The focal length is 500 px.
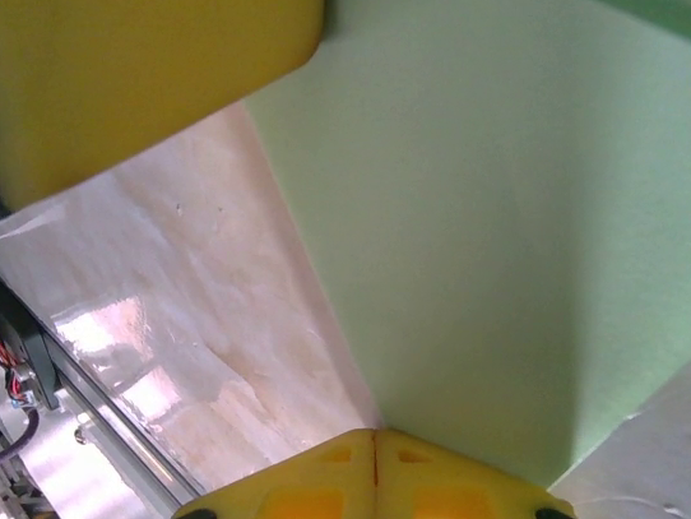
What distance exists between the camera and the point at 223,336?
12.1cm

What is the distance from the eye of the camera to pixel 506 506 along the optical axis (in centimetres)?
6.3

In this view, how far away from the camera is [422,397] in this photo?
8.0 cm

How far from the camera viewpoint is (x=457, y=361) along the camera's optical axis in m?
0.071

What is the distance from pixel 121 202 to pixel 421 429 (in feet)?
0.311

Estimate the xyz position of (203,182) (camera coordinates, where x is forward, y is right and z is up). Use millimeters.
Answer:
(100, -28, 15)

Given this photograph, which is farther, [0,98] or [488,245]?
[488,245]

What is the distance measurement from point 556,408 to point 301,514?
0.039 metres

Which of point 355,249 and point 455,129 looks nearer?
point 455,129

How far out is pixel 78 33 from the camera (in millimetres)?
40

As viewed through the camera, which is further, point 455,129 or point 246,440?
point 246,440

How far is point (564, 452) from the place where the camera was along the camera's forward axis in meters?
0.064

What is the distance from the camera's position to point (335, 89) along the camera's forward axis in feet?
0.221

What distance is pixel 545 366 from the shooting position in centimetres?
6.1

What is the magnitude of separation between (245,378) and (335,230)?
60mm

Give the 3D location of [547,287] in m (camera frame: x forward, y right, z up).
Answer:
(0.057, 0.023, -0.003)

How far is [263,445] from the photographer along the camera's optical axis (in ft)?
0.432

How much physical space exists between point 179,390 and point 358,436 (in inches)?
3.67

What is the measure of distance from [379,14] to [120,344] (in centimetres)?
16.3

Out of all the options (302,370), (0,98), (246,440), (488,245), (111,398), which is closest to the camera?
(0,98)

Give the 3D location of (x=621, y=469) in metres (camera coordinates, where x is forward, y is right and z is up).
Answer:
(0.059, 0.034, -0.026)

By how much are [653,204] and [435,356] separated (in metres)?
0.038

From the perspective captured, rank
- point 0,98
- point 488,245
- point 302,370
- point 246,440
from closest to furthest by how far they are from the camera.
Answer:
point 0,98, point 488,245, point 302,370, point 246,440
